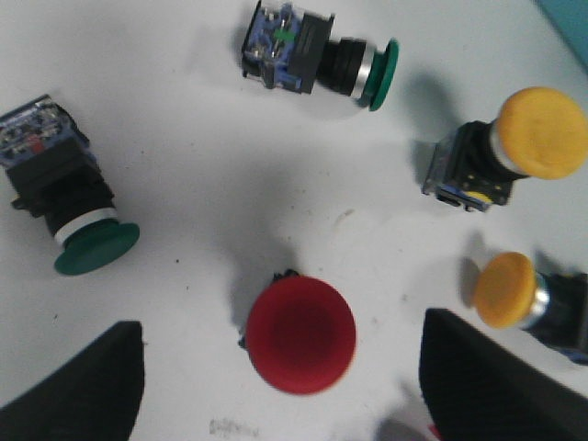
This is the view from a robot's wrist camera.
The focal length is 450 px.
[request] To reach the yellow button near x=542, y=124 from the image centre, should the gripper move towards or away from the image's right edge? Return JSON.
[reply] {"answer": "towards"}
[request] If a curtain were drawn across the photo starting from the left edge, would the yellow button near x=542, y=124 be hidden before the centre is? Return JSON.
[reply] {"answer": "no"}
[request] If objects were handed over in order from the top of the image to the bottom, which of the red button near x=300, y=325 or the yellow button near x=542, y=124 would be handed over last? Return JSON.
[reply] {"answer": "the red button"}
